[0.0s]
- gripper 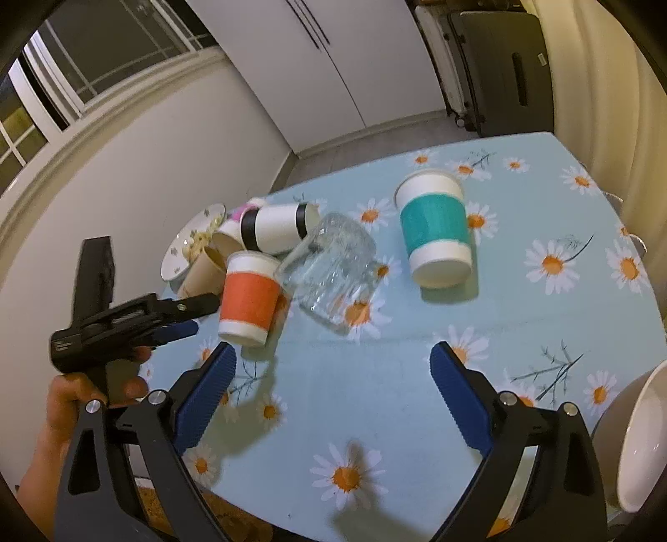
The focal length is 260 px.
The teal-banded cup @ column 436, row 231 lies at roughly 19.4 centimeters from the camera.
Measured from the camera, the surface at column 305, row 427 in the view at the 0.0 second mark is 20.7 centimeters away.
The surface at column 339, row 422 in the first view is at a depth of 19.8 centimeters.
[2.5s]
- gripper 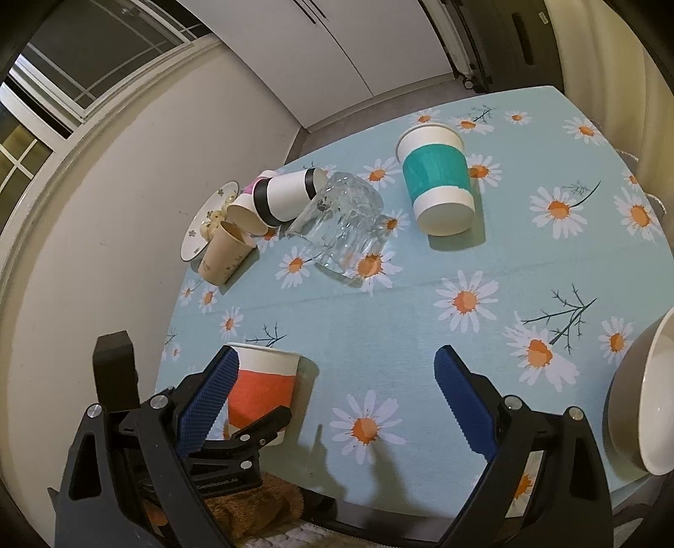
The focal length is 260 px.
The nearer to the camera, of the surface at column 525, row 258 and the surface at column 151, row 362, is the surface at column 525, row 258.
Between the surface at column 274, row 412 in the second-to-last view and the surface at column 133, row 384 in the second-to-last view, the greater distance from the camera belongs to the surface at column 274, row 412 in the second-to-last view.
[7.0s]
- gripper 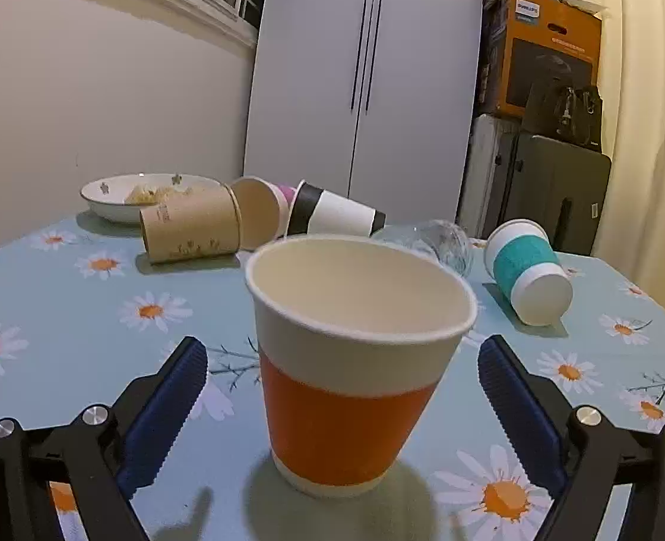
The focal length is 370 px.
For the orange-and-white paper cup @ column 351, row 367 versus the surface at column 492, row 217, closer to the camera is the orange-and-white paper cup @ column 351, row 367.
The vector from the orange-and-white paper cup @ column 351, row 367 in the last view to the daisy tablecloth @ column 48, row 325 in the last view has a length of 22.9 centimeters.
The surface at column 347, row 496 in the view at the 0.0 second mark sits 15.3 centimeters from the camera.
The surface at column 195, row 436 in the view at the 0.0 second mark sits 6.8 centimeters from the camera.
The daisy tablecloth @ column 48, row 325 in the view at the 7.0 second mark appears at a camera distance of 19.5 centimeters.
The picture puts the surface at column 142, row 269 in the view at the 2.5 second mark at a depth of 65.5 centimeters.
